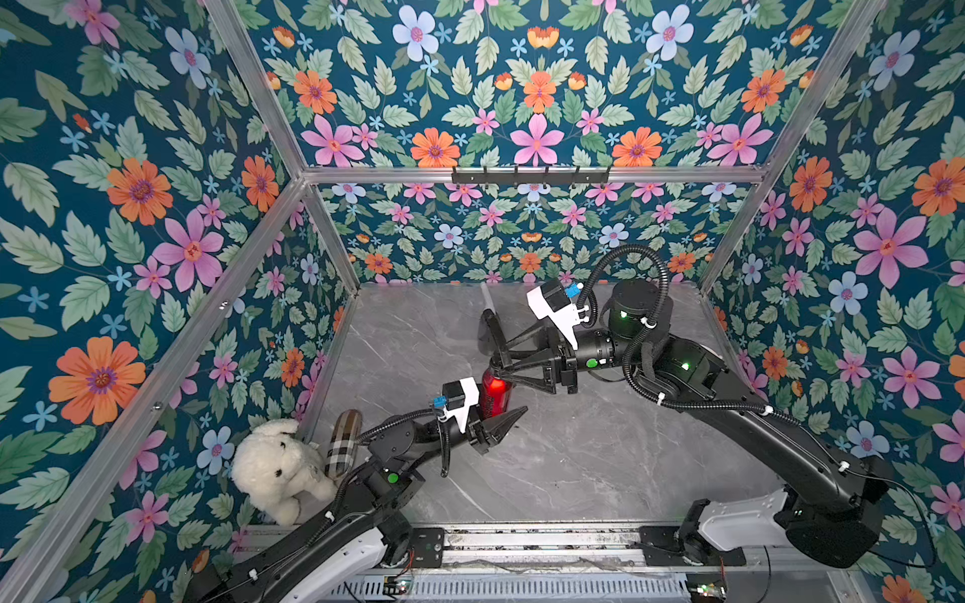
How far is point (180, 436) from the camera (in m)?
0.637
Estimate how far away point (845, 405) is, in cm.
76.7
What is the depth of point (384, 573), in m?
0.730
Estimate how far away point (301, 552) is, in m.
0.467
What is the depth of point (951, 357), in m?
0.575
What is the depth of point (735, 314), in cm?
112.4
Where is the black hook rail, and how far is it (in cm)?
(577, 178), 93.9 cm
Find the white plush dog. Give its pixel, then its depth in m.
(273, 468), 0.678 m
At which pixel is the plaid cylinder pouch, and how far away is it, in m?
(342, 450), 0.848 m
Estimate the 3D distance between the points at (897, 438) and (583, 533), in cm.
60.2
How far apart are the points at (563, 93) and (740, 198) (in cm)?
58.8
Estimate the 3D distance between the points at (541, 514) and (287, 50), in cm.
110.6
